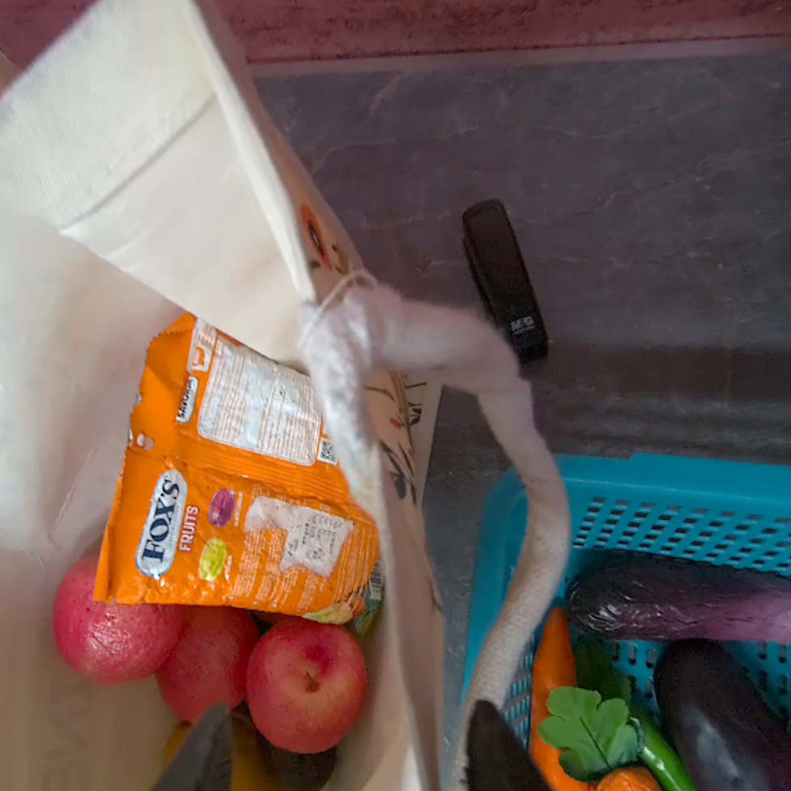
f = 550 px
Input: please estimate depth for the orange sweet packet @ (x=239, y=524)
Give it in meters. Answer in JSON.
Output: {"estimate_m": 0.242}
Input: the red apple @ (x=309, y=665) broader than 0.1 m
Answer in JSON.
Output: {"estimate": false}
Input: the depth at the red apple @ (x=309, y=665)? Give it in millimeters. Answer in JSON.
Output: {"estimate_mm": 264}
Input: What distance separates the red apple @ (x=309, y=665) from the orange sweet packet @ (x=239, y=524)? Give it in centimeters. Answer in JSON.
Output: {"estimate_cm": 7.7}
